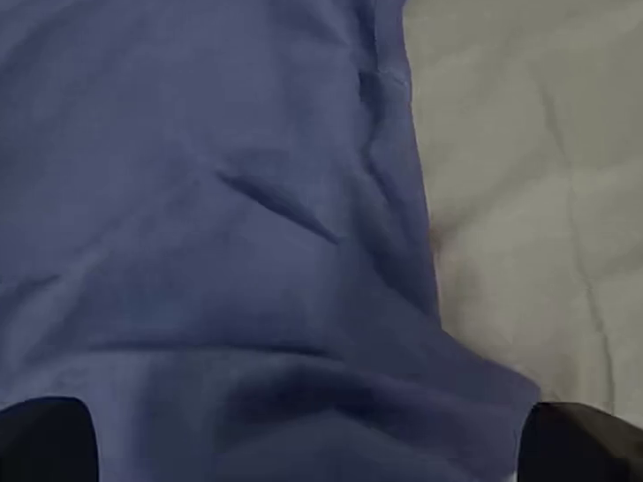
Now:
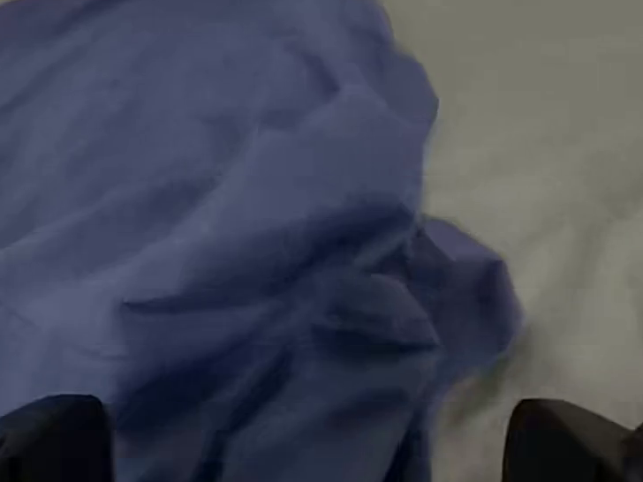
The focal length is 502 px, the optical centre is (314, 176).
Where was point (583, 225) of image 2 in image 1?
[508, 31]
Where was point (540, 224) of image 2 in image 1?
[480, 28]
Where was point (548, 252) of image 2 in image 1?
[484, 41]
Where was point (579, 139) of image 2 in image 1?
out of view
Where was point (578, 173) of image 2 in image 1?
[509, 7]
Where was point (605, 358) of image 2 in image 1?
[517, 91]
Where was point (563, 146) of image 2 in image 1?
out of view
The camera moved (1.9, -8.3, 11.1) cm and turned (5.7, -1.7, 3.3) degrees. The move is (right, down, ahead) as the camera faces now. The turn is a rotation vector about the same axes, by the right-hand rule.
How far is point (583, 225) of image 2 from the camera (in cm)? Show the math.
In image 1: (508, 31)
Lens distortion: too large to triangulate
Depth by eye ≈ 16.7 cm
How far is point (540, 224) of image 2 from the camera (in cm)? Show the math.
In image 1: (480, 28)
Lens distortion: too large to triangulate
Depth by eye ≈ 17.1 cm
